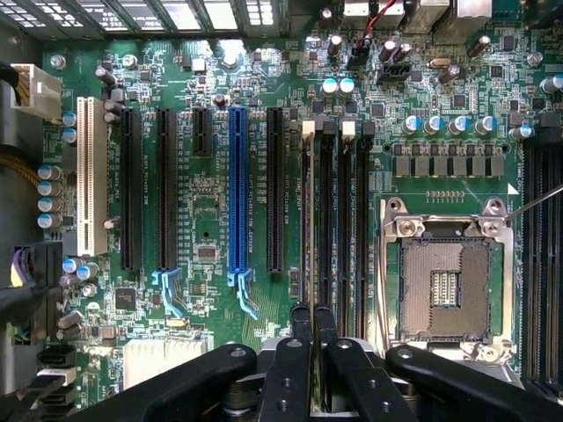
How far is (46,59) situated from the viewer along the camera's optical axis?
19.8 centimetres

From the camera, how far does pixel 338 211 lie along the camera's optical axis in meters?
0.194

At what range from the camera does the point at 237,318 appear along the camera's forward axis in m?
0.199

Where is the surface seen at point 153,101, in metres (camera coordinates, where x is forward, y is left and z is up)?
(0.198, 0.073, 0.065)

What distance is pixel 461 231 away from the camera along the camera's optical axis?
19.2cm

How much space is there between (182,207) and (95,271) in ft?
0.204

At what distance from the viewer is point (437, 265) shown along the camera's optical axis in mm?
193

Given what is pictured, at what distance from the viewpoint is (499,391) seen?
8.3 cm

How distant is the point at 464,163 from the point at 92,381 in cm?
24.6

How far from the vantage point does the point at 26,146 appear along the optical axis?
19.4 cm

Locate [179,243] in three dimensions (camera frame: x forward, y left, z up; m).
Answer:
(0.199, 0.058, -0.016)

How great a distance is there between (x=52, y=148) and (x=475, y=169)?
239 mm

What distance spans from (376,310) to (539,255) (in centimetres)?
9.6

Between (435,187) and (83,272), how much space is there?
0.203 meters

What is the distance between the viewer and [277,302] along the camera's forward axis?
0.198m

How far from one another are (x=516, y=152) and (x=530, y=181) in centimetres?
1.8

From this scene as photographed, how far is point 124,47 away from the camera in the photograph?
0.197 meters

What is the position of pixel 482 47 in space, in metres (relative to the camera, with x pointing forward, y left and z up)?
(0.183, -0.108, 0.090)
